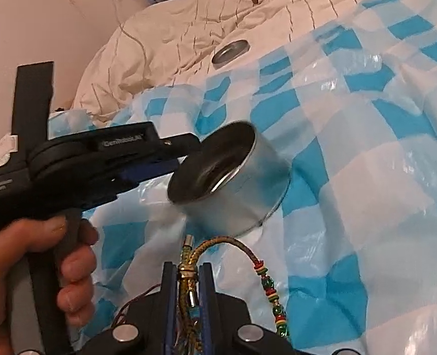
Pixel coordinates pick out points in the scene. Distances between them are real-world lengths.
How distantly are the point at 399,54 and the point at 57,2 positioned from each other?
1.30m

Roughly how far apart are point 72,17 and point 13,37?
312mm

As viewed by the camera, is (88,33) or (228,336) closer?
(228,336)

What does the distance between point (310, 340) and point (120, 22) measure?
1319 millimetres

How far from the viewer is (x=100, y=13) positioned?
114.1cm

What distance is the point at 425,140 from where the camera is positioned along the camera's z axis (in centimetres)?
16.7

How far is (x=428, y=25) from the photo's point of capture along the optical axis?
11.99 inches

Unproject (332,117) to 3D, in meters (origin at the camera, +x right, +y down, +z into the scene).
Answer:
(0.092, -0.049, 0.238)

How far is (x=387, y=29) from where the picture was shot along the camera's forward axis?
1.163ft

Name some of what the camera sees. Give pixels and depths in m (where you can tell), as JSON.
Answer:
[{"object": "braided cord bracelet", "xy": [188, 273]}, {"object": "flat metal lid", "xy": [230, 53], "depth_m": 0.707}, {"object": "round metal tin", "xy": [232, 182], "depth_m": 0.223}, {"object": "cream quilt", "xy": [187, 25], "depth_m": 0.963}, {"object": "blue-and-white checked plastic sheet", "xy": [415, 162], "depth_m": 0.163}]

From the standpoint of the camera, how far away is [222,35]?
0.86 meters

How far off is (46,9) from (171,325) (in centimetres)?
134.1

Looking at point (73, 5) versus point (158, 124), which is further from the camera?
point (73, 5)

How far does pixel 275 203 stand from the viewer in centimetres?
24.5

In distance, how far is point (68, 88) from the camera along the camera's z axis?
100.2 centimetres

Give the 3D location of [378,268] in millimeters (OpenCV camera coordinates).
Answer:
(87, 47, 147)

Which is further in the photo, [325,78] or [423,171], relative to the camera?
[325,78]

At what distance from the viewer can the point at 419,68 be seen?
236 millimetres
